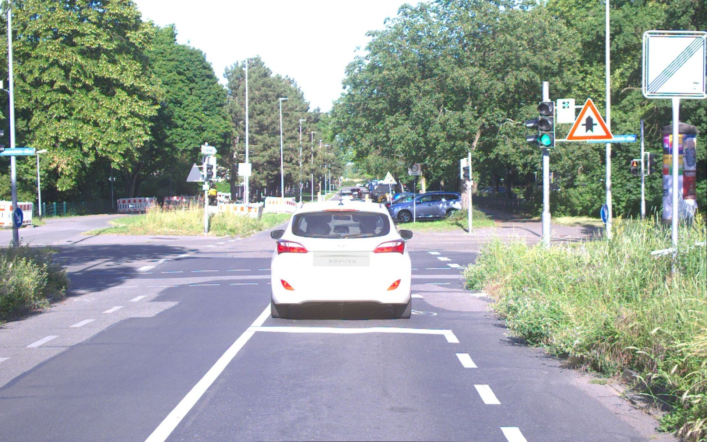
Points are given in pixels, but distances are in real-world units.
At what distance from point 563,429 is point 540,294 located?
5.79 m

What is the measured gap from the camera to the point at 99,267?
27.8m

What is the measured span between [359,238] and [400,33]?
41787 millimetres

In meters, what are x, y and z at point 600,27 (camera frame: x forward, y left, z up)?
(61.16, -12.11, 9.09)

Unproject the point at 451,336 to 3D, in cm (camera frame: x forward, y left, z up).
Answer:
(1441, -115, -136)

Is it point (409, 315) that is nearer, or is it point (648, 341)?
point (648, 341)

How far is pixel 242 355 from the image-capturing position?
40.4ft

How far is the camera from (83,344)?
13.7 m

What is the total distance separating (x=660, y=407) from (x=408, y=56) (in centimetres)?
4729

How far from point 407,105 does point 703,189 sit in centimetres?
1384

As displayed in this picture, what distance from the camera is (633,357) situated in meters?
10.7

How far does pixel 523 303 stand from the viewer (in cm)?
1435

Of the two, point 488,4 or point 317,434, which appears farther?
point 488,4

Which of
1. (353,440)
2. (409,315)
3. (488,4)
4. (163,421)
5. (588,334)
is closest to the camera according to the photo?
(353,440)

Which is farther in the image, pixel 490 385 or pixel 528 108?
pixel 528 108

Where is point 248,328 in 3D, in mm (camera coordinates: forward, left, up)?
(14857, 1211, -1313)

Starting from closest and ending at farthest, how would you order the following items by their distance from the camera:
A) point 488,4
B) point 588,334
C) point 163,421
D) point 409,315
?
point 163,421 → point 588,334 → point 409,315 → point 488,4

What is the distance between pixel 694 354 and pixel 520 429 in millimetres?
1292

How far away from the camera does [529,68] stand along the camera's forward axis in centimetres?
5566

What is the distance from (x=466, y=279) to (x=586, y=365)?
40.3 ft

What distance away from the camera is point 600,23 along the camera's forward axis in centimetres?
6131

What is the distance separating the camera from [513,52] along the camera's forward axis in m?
55.3

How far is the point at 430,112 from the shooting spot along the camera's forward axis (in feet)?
181
